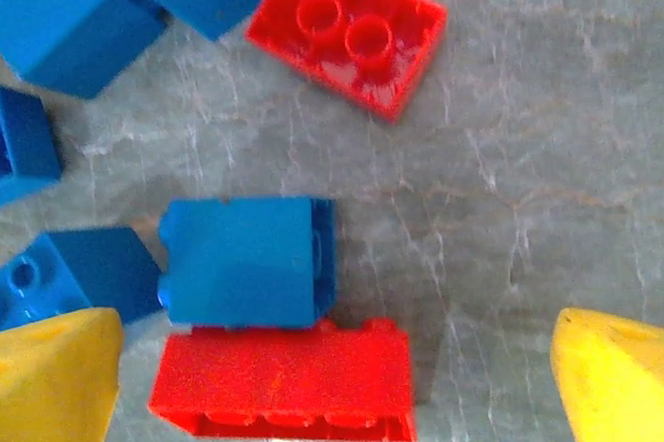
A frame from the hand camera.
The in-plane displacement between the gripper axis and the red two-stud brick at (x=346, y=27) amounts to 0.003 m to the right and 0.044 m up.
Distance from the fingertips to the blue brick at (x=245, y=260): 0.037 m.
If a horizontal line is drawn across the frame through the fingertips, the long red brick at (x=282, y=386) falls below it.
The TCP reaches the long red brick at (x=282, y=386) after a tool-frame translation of 0.013 m to the left, 0.028 m down and 0.010 m forward.
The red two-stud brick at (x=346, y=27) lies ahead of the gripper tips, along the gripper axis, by 0.069 m.
